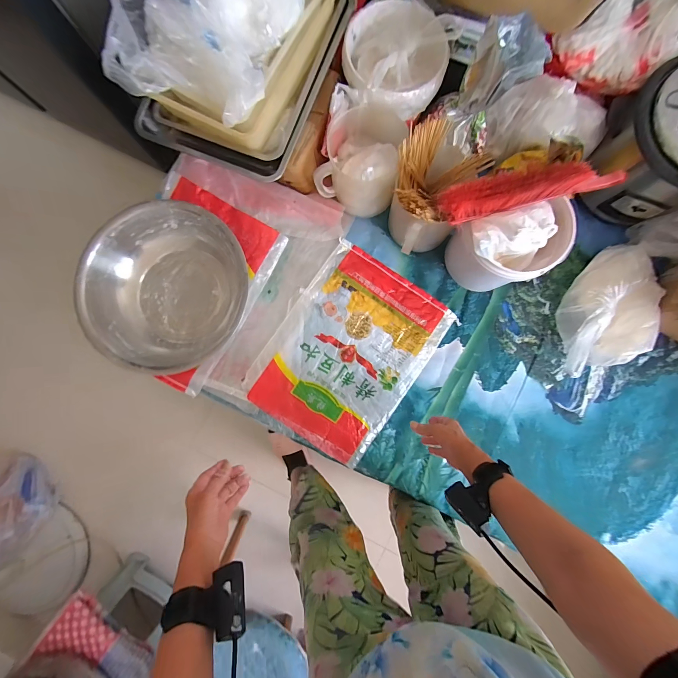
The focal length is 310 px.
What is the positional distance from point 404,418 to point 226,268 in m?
0.57

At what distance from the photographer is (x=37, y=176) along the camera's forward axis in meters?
1.32

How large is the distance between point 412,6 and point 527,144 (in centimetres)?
36.5

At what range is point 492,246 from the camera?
590mm

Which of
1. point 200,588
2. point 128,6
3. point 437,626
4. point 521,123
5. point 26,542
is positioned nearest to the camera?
point 200,588

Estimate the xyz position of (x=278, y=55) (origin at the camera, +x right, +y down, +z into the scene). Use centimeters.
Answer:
(-11.4, -53.5, 57.9)

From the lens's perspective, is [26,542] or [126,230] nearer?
[126,230]

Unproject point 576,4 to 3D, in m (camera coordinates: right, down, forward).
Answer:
(0.406, -0.572, 0.525)

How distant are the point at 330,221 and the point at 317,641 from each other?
0.81 meters

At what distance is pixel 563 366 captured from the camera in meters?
0.76

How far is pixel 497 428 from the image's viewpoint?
75.8cm

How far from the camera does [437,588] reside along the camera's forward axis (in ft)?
1.73

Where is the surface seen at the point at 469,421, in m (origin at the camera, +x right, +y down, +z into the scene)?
(0.324, 0.206, 0.765)

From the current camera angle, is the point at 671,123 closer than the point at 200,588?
No

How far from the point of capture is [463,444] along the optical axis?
51.1 centimetres

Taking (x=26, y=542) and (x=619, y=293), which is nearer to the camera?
(x=619, y=293)

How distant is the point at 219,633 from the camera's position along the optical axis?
33.7 cm

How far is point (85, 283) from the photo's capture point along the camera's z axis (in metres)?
0.69

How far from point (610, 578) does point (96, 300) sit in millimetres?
979

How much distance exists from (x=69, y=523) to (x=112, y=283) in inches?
39.38

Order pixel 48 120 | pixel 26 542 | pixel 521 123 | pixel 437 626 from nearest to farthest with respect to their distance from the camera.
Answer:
1. pixel 437 626
2. pixel 521 123
3. pixel 26 542
4. pixel 48 120

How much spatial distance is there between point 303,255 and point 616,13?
76.7cm

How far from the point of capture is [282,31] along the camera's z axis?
567 millimetres
